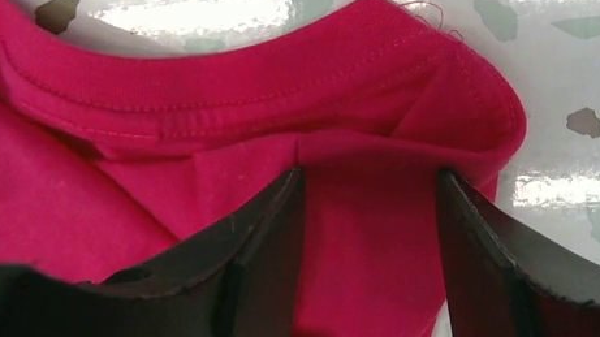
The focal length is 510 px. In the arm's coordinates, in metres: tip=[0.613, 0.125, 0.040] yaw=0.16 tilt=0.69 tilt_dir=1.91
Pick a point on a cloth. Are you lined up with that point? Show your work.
Cloth: at (90, 159)
Going straight down, the gripper lands at: (371, 172)
Gap right in the image ~ -0.095 m
Gap up in the image ~ -0.001 m
Image right, in the arm's axes = (cos(yaw), sin(yaw)) = (cos(0.16), sin(0.16)) = (0.987, 0.159)
Image up, in the arm's axes = (-sin(yaw), cos(yaw)) = (-0.159, 0.987)
Move = gap right * image right + gap up * image up = -0.095 * (0.987, 0.159) + (-0.001) * (-0.159, 0.987) = (-0.094, -0.016) m
Goal = tip + move = (0.613, 0.125) + (-0.094, -0.016) = (0.519, 0.109) m
Length of the move = sqrt((-0.094)**2 + (-0.016)**2) = 0.095 m
Lined up (within 0.02 m)? 0.095 >= 0.02, so no
